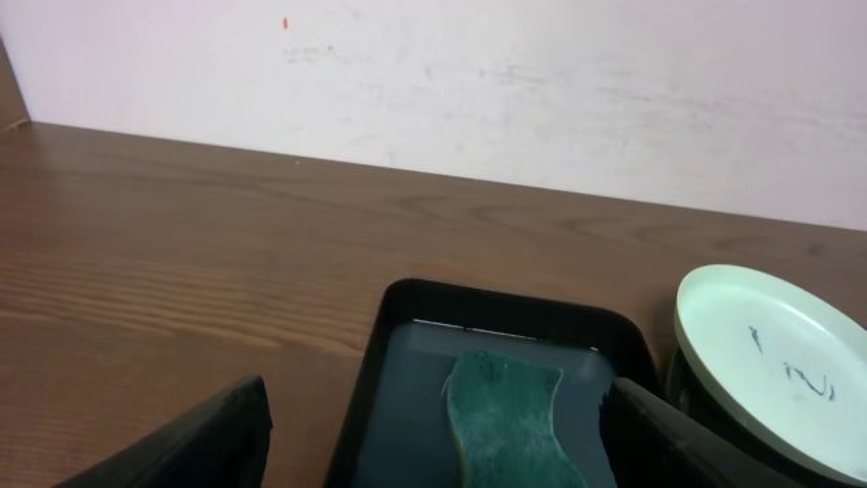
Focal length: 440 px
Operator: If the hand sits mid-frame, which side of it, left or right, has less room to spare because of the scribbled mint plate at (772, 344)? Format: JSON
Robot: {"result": "right"}
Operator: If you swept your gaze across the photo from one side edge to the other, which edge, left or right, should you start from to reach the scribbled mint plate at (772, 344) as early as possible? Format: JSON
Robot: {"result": "right"}
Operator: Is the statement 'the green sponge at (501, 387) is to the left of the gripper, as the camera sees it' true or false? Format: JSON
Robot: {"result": "false"}
